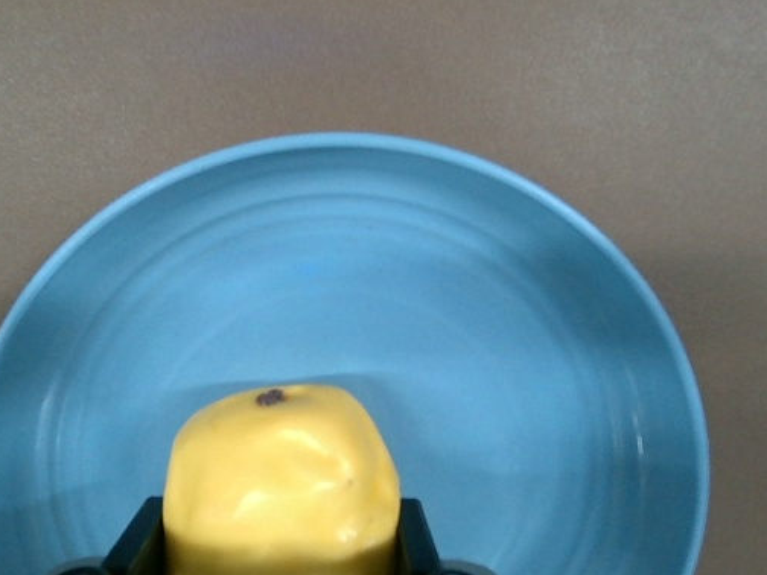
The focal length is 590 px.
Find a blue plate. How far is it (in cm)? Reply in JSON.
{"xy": [337, 282], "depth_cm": 16.6}
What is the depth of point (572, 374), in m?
0.17
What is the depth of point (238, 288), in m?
0.17
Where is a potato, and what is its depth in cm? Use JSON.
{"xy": [283, 517], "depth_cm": 13.1}
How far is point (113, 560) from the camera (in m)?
0.12
